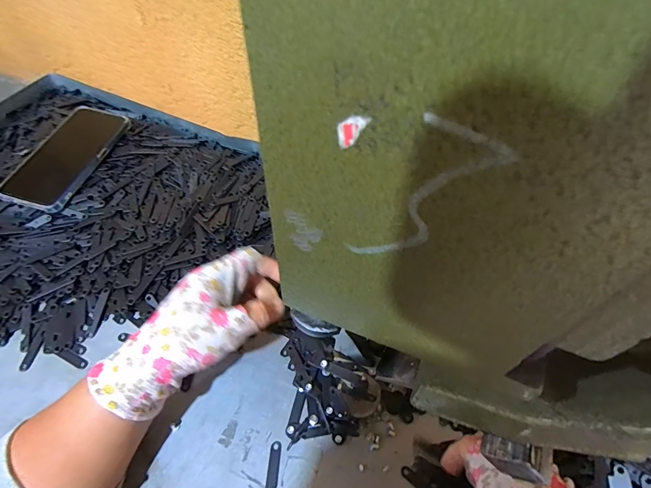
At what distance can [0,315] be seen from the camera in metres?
0.376

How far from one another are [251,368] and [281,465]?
8.8 cm

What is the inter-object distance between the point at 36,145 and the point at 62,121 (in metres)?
0.047

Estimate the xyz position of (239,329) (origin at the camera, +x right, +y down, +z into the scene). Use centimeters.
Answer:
(-6.5, 6.5, 28.0)

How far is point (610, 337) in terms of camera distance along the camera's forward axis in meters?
0.085

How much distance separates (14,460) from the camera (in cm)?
24.6

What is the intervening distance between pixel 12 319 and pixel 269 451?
0.289 meters

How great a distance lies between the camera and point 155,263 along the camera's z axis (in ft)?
1.322

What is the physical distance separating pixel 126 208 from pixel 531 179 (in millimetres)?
469

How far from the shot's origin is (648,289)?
0.070m

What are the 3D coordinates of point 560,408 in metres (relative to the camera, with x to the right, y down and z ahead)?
(0.082, 0.057, 0.125)

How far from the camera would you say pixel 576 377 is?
12.7cm

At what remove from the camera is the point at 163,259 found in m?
0.406

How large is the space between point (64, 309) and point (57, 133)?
24.8 centimetres

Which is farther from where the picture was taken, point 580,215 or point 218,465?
point 218,465

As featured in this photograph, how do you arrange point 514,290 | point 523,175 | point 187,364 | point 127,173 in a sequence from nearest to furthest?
point 523,175 → point 514,290 → point 187,364 → point 127,173

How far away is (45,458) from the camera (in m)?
0.246

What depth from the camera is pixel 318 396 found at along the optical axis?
32.6 centimetres

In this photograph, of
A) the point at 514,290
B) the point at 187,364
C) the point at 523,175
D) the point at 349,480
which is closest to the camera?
the point at 523,175

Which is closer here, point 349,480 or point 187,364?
point 187,364

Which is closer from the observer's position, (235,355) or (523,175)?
(523,175)

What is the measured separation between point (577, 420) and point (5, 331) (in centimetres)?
46.9

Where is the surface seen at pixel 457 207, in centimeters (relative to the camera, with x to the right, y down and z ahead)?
(2.6, -0.7, 7.2)
